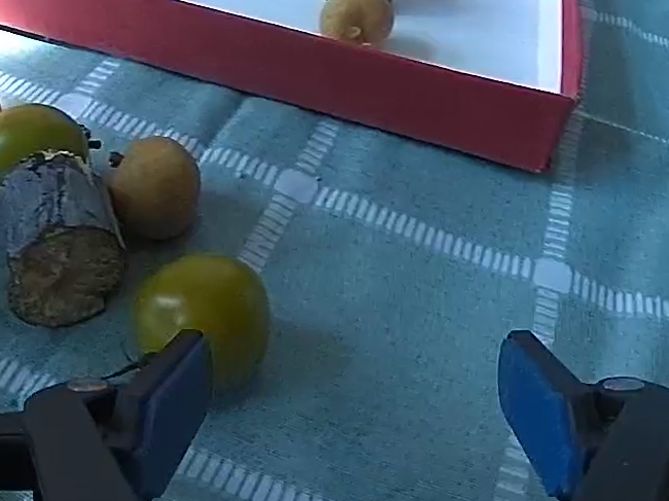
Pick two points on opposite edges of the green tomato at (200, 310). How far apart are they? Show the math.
Real size ≈ 3.4 cm
Edge pixels: (143, 284), (267, 342)
Apparent size = √((267 − 143)² + (342 − 284)²) = 137 px
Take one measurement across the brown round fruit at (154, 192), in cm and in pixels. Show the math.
Real size ≈ 3.0 cm
Edge pixels: (154, 137), (154, 240)
Apparent size = 240 − 137 = 103 px
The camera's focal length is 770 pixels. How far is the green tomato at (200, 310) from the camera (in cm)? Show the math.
Distance from the camera = focal length × real size / apparent size = 770 × 3.4 / 137 = 19.1 cm
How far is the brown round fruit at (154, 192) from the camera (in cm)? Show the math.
Distance from the camera = focal length × real size / apparent size = 770 × 3.0 / 103 = 22.4 cm
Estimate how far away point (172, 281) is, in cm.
18.3
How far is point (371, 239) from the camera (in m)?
0.246
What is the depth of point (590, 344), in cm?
23.0
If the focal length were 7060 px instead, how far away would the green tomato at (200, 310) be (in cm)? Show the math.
Distance from the camera = focal length × real size / apparent size = 7060 × 3.4 / 137 = 175.2 cm
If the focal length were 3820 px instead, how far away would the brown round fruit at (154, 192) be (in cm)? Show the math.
Distance from the camera = focal length × real size / apparent size = 3820 × 3.0 / 103 = 111.3 cm
